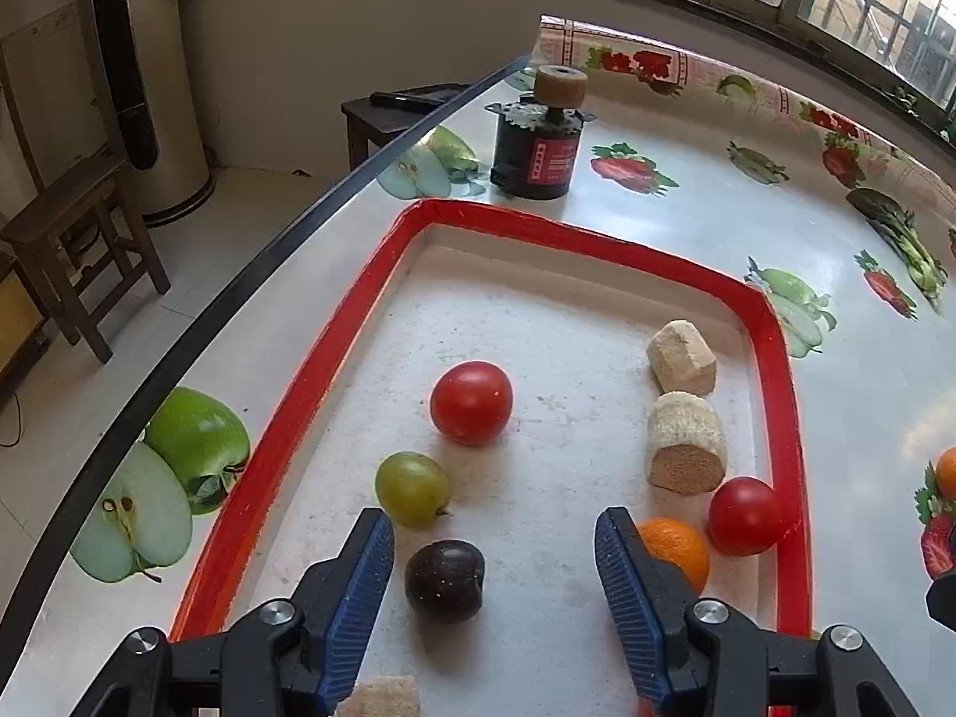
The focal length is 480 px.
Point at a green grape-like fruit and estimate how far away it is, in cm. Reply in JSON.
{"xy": [411, 477], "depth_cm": 15.9}
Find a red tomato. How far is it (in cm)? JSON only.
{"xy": [472, 401], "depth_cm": 17.7}
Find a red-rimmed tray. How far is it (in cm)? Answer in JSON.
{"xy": [782, 383], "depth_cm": 20.4}
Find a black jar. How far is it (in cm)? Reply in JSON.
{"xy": [539, 148], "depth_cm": 28.1}
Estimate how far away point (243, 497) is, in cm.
14.3
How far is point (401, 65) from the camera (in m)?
1.22
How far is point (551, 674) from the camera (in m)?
0.14
